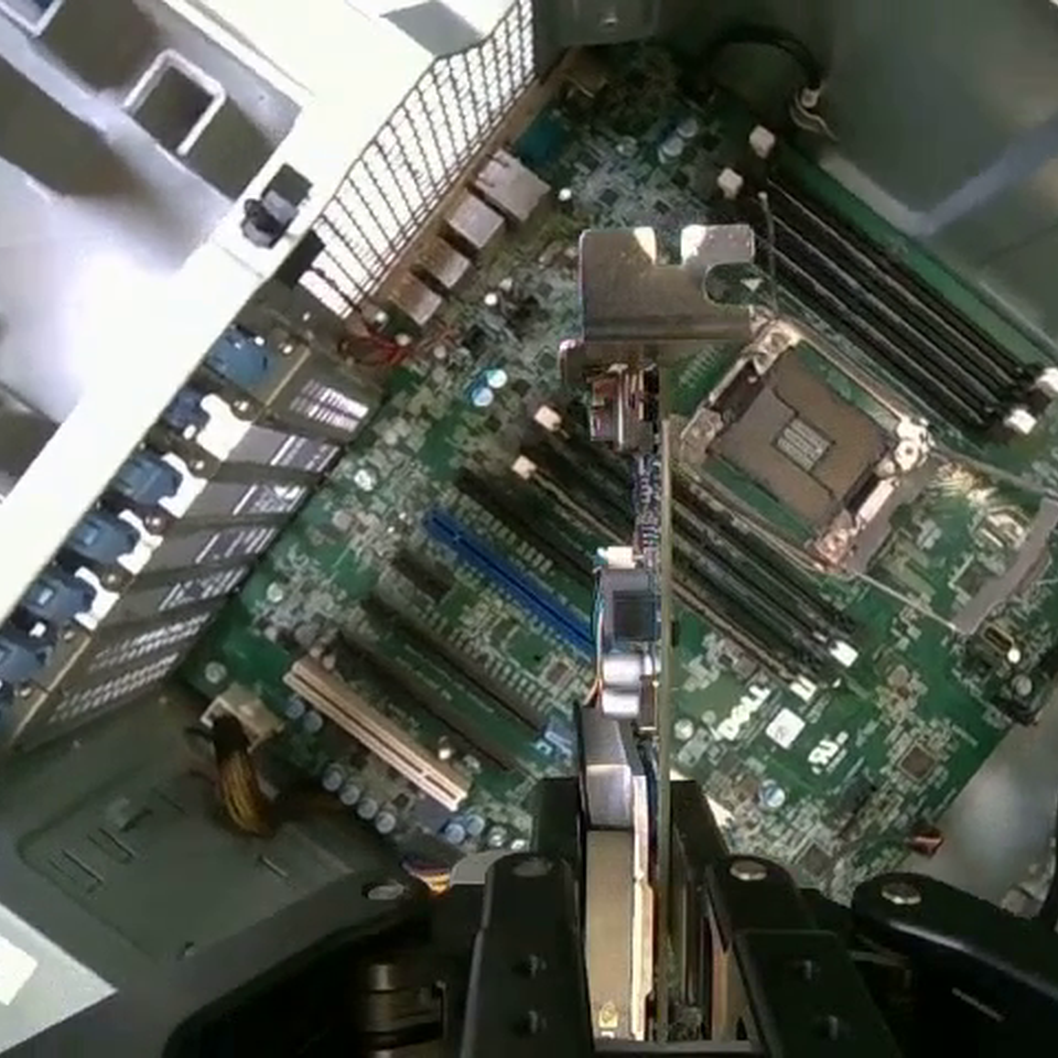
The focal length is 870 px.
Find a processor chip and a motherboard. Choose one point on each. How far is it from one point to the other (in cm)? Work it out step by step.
Processor chip: pixel (803, 441), depth ≈ 34.7 cm
Motherboard: pixel (911, 508), depth ≈ 34.8 cm
Offset in the image plane ≈ 5.1 cm
Depth offset = 34.8 - 34.7 = 0.1 cm
Total distance = √(offset in the image plane² + depth offset²) = √(5.1² + 0.1²) = 5.1 cm
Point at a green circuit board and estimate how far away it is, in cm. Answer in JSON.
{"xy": [823, 776], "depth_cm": 35.3}
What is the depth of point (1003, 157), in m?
0.271
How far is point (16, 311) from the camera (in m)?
0.360
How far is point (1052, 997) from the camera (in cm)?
8.2
